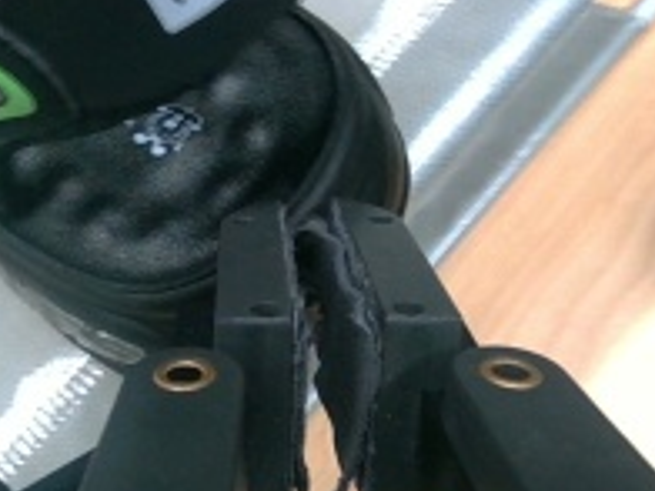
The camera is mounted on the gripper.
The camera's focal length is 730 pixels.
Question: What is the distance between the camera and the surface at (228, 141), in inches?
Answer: 4.0

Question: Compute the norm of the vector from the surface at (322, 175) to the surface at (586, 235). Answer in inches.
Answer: 10.4

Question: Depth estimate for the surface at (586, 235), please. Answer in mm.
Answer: 340

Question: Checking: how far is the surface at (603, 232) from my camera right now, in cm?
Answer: 34.1

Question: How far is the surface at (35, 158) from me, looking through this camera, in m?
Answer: 0.098

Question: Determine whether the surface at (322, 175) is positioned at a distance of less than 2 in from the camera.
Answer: no

